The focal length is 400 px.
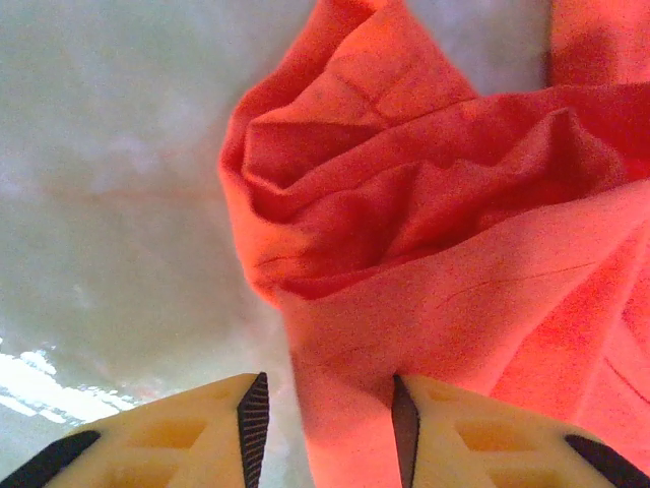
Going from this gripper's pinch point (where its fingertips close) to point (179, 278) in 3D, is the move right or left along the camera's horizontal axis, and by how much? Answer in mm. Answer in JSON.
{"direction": "left", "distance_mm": 35}

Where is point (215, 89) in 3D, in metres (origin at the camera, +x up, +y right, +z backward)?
(0.032, -0.022, -0.082)

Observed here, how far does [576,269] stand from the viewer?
86mm

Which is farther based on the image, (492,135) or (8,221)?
(492,135)

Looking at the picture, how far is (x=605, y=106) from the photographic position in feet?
0.312

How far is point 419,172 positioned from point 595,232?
0.127ft

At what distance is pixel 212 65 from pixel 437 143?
54 millimetres

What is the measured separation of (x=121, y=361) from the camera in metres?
0.091

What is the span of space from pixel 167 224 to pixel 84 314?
26 millimetres

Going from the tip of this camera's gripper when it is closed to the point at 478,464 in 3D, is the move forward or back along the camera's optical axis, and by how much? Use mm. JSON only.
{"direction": "back", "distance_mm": 39}

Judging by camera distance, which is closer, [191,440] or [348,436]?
[191,440]

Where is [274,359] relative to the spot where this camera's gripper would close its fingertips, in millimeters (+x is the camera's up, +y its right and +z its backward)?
(-3, -15, -18)

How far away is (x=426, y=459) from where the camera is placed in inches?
2.69

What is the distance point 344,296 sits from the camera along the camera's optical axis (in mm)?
82

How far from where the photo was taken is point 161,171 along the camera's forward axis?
0.269ft

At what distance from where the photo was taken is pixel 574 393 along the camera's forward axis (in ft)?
0.356

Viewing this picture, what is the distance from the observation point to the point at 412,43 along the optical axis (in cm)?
9.1

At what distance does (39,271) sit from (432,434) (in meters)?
0.079

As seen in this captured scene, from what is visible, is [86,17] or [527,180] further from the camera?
[527,180]

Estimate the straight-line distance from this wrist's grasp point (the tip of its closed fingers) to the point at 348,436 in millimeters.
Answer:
18

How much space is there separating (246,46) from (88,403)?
87 mm

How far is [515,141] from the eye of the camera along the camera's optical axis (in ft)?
0.325

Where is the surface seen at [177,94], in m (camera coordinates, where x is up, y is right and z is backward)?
(0.030, -0.029, -0.079)

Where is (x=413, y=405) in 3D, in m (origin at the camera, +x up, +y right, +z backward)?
(-0.030, 0.017, -0.075)
